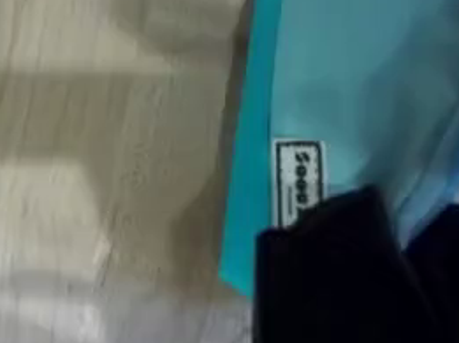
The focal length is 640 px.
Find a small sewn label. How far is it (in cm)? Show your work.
Position in the image: (298, 185)
Endpoints: (273, 182), (324, 182)
Span in the image = 324 - 273 = 51 px
Physical span: about 1.7 cm
Distance = focal length * physical span / span in the image = 640 * 1.7 / 51 = 21.3 cm
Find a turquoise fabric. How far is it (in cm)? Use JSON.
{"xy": [387, 27], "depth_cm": 19.8}
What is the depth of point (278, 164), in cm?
20.9
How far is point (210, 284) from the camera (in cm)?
25.4
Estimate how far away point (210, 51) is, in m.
0.258
